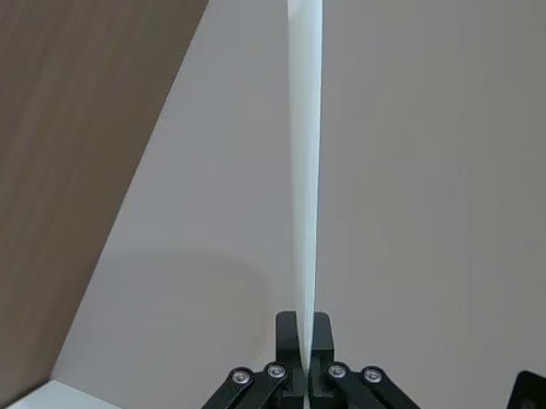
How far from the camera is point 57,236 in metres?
0.524

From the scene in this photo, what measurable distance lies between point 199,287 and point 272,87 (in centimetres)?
26.1

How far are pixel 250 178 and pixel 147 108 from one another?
14.9 cm

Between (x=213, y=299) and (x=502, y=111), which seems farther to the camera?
(x=213, y=299)

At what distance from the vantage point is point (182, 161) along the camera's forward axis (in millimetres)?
613

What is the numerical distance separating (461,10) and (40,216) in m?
0.490

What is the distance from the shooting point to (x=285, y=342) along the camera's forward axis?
0.544ft

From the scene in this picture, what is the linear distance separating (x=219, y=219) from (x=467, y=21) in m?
0.362

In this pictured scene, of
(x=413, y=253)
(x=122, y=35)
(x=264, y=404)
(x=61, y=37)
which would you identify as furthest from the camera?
(x=413, y=253)

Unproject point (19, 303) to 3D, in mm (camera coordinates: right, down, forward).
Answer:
(-266, 104, 509)

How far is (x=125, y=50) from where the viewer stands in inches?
19.31

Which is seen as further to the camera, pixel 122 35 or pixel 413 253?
pixel 413 253

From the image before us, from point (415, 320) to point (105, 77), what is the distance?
1.363ft

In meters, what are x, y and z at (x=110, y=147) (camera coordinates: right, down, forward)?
(-0.181, -0.063, 0.549)

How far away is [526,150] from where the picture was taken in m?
0.518

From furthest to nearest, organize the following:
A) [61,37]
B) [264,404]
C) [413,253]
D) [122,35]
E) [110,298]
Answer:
[110,298], [413,253], [122,35], [61,37], [264,404]

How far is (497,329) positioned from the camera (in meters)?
0.523

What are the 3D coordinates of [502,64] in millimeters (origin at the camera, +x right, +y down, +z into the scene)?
(248, -151, 523)

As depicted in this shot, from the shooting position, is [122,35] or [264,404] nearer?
[264,404]

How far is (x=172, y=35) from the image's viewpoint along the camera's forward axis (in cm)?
56.9

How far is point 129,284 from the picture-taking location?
626mm

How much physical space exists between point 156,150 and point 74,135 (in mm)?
159

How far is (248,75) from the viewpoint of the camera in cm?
59.0
